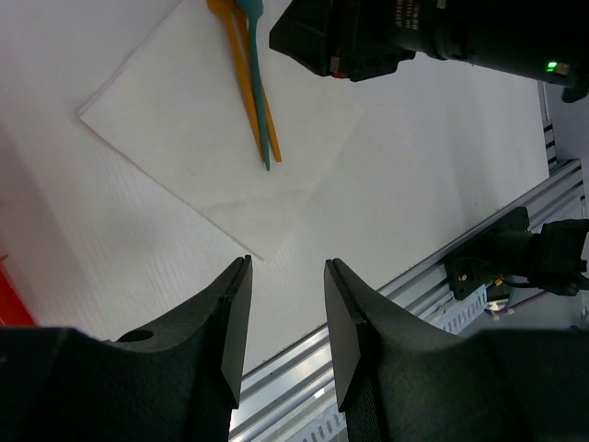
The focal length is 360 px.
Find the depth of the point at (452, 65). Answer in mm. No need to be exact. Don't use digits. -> Four hundred seventy-six millimetres.
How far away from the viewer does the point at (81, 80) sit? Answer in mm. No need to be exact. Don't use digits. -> Two hundred sixty-six millimetres.
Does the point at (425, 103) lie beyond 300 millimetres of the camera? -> Yep.
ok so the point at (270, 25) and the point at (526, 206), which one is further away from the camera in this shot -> The point at (526, 206).
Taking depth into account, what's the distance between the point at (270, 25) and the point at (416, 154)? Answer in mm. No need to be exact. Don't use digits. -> Two hundred thirty-two millimetres.
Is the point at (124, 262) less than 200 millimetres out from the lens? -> Nope.
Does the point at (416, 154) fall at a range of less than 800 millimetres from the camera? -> Yep.
